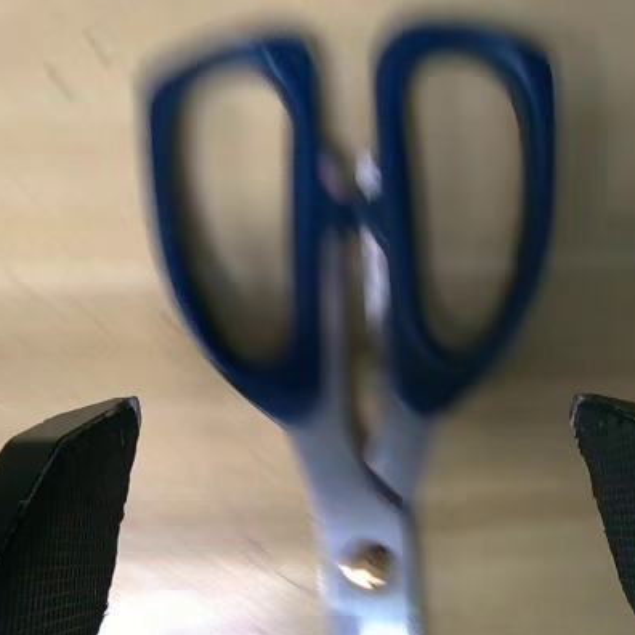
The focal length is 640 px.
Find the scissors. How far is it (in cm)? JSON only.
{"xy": [361, 491], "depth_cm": 13.3}
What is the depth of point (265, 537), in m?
0.136
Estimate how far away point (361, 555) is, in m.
0.133
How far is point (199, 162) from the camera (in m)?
0.140
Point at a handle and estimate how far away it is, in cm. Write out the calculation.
Position in the image: (433, 374)
Edge pixels: (458, 394), (467, 25)
Size in the image = sqrt((467 - 458)**2 + (394 - 25)**2) = 369 px
Real size ~ 8.0 cm
Depth = focal length * real size / size in the image = 640 * 8.0 / 369 = 13.9 cm
